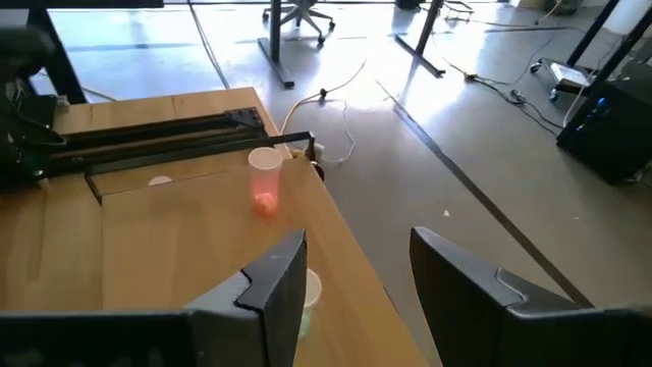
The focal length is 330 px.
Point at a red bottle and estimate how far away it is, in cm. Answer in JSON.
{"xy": [263, 178], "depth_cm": 26.9}
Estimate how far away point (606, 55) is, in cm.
336.7
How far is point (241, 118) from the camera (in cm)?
60.0
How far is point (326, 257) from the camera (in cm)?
28.2
